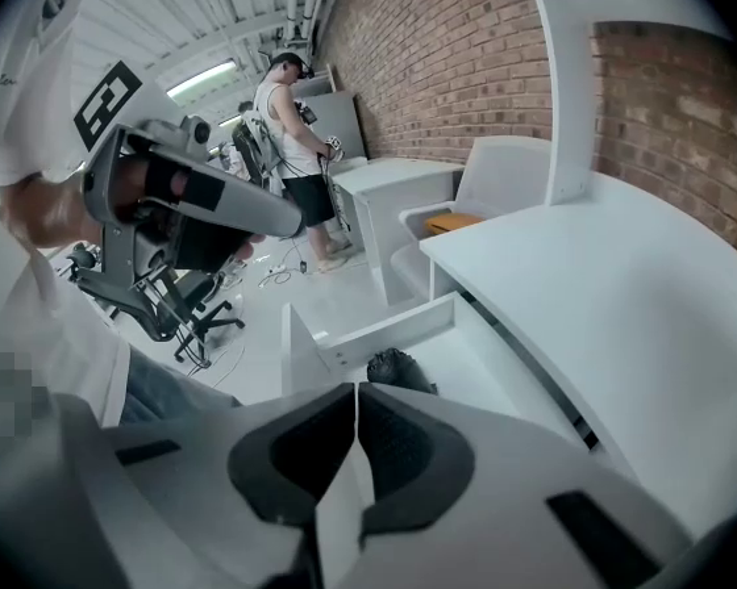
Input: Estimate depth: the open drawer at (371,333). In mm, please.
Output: I'd estimate 361 mm.
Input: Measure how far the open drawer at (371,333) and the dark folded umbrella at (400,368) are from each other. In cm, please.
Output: About 8.7 cm, straight-line.
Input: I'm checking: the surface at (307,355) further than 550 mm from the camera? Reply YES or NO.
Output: NO
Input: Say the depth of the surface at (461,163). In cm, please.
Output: The camera is 88.2 cm from the surface at (461,163).
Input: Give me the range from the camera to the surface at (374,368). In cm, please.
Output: Roughly 32.4 cm from the viewpoint.
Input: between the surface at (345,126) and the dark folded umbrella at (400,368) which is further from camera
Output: Looks like the surface at (345,126).
